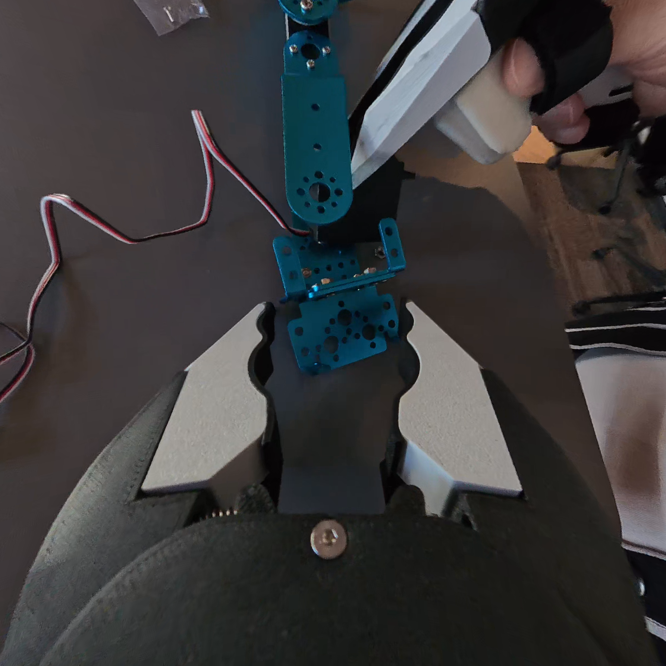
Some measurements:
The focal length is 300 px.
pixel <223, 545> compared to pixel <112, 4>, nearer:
pixel <223, 545>
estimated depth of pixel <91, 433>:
130 mm
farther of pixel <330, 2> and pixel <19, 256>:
pixel <19, 256>
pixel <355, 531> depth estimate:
51 mm
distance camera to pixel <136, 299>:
148 mm
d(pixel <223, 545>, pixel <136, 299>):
135 mm
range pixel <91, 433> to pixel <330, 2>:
207 mm
